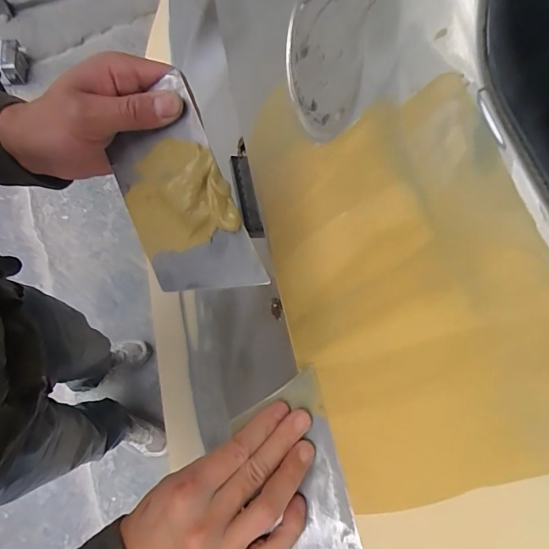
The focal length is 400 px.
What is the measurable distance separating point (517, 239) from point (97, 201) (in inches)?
66.91

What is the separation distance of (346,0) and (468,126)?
0.13 m

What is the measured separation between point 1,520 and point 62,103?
1563 millimetres

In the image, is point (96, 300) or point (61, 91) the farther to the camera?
point (96, 300)

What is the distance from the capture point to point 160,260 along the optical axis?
262mm

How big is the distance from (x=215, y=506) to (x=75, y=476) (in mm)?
1277

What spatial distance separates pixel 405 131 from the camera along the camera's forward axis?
0.21 meters

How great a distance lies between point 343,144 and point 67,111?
16.9 centimetres

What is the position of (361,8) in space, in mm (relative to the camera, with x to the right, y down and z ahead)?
(52, -160, 244)

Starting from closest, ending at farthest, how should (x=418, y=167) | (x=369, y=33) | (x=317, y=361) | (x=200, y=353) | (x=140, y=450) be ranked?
(x=418, y=167)
(x=369, y=33)
(x=317, y=361)
(x=200, y=353)
(x=140, y=450)

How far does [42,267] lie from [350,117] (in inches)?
62.13

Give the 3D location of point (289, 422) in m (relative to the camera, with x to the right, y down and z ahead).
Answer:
(0.011, 0.105, 0.283)

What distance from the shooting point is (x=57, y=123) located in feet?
0.80

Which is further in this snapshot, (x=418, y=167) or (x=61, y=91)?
(x=61, y=91)

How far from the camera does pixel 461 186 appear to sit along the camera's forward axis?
18.9 cm

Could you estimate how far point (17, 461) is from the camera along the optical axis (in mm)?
532

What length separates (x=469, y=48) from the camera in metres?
0.19

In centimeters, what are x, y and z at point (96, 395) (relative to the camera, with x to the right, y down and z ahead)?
(-59.1, 40.2, 132.0)

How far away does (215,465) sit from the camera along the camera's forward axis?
0.864 ft

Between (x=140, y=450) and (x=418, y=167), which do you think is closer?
(x=418, y=167)

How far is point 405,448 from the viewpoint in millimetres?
217

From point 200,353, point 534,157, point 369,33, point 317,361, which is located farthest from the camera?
point 200,353

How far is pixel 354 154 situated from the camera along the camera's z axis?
0.809ft
